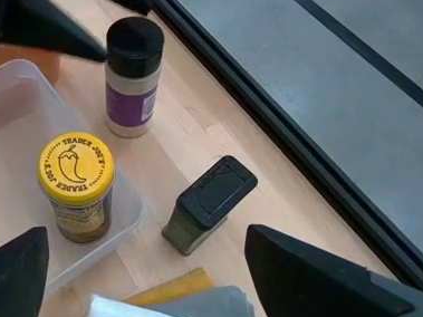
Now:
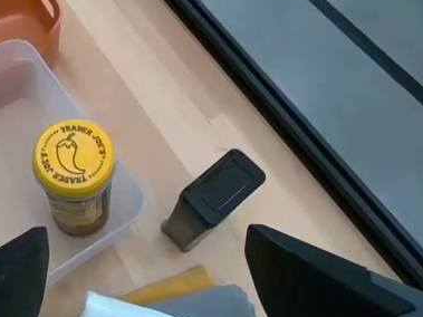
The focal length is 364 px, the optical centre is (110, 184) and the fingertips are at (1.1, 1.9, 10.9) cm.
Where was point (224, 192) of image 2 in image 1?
[219, 196]
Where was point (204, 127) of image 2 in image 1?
[200, 136]
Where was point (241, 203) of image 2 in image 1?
[235, 206]
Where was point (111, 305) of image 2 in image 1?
[115, 308]
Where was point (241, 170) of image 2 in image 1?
[234, 175]
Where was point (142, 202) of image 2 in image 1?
[141, 208]
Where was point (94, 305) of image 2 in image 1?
[98, 308]
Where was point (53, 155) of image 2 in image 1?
[55, 166]
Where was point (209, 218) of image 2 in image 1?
[204, 221]
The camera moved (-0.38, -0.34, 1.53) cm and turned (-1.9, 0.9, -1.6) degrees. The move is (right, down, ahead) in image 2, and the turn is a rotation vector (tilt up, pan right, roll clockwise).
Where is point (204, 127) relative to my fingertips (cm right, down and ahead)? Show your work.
Match in image 1: (200, 136)
Lens distortion: small
Without the rotation = (200, 136) rotated by (1.9, -0.9, 1.6) degrees = (196, 126)
Disparity in x = 196 − 204 = -8 px, too small to triangulate
Estimated depth ≈ 35.4 cm
Right of the camera = (x − centre x) × depth ÷ focal length = (204 − 110) × 35.4 ÷ 364 = 9.1 cm
Down from the camera = (y − centre y) × depth ÷ focal length = (127 − 184) × 35.4 ÷ 364 = -5.5 cm
From the fingertips = (right, down, depth) − fingertips = (9.1, -5.5, 35.4) − (1.1, 1.9, 10.9) = (8.0, -7.4, 24.5) cm
Between the fingers? no
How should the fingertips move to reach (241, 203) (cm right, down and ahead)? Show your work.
Match in image 1: (235, 206)
Lens distortion: small
Without the rotation = (235, 206) rotated by (1.9, -0.9, 1.6) degrees = (228, 197)
Disparity in x = 228 − 241 = -13 px
Pixels from centre = 228 − 110 = 118 px
Depth = (focal length × move right − pixels from centre × move ahead) ÷ disparity = (364 × (-0.38) − 118 × 1.53) ÷ (-13) = (-138.32 − 180.54) ÷ (-13) = -318.86 ÷ (-13) = 24.5 cm
Right of the camera = (x − centre x) × depth ÷ focal length = (241 − 110) × 24.5 ÷ 364 = 8.8 cm
Down from the camera = (y − centre y) × depth ÷ focal length = (203 − 184) × 24.5 ÷ 364 = 1.3 cm
From the fingertips = (right, down, depth) − fingertips = (8.8, 1.3, 24.5) − (1.1, 1.9, 10.9) = (7.7, -0.6, 13.6) cm
Between the fingers? no
